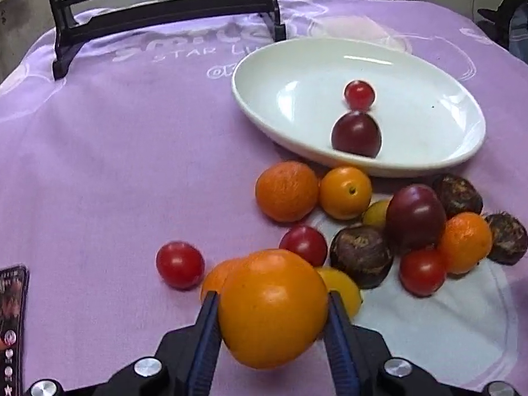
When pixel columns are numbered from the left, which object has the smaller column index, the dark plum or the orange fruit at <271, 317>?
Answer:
the orange fruit
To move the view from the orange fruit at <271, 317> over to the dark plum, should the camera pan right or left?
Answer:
right
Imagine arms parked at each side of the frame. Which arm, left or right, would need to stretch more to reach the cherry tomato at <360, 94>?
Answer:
left
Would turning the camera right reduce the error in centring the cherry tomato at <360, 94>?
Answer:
yes
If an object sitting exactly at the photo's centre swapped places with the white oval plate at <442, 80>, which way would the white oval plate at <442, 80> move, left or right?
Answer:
left
